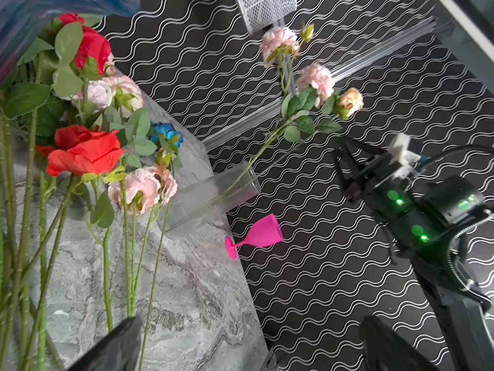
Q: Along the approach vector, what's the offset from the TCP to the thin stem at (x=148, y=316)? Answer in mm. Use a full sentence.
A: Projected onto the approach axis, the distance from the fingertips to the thin stem at (x=148, y=316) comes to 158 mm.
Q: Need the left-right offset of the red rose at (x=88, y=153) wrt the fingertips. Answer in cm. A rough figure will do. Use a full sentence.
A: The left/right displacement of the red rose at (x=88, y=153) relative to the tool tip is 18 cm left.
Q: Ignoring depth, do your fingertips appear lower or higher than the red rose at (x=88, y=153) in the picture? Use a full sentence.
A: In the picture, the fingertips appear lower than the red rose at (x=88, y=153).
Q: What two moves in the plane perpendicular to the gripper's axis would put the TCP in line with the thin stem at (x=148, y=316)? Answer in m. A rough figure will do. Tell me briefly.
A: Move the gripper 0.15 m left and 0.22 m down.
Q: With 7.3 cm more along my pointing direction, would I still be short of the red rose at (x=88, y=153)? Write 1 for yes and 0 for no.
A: 1
